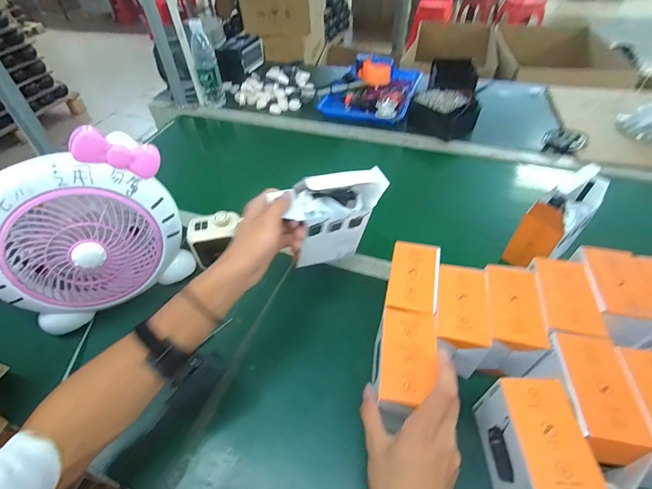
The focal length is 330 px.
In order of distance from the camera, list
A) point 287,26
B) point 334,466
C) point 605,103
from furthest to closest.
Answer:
point 287,26
point 605,103
point 334,466

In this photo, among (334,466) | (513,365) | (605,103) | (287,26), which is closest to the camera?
(334,466)

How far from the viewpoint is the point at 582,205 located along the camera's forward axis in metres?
0.55

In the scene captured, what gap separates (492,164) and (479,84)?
453mm

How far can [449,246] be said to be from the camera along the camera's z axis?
807 millimetres

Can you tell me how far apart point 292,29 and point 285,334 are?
161.4 cm

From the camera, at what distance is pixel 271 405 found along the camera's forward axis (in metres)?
0.45

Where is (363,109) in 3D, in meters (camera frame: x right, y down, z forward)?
(0.111, -0.403, 1.004)

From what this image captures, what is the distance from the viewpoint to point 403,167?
860mm

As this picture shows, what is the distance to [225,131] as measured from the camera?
1089 millimetres

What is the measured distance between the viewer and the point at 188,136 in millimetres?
1108

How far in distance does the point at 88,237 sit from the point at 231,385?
11.27 inches

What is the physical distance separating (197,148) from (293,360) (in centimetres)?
88.2

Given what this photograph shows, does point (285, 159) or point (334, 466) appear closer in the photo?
point (334, 466)

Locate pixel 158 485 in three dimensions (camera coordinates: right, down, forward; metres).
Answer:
(-0.197, 0.282, 0.384)

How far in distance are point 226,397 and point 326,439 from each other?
0.14 metres

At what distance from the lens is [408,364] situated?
376 millimetres

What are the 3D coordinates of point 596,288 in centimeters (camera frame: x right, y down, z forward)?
(33.9, 5.5, 43.2)

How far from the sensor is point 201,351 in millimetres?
498

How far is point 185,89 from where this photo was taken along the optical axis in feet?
3.70

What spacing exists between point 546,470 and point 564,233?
351 millimetres

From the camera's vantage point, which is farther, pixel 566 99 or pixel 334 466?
pixel 566 99
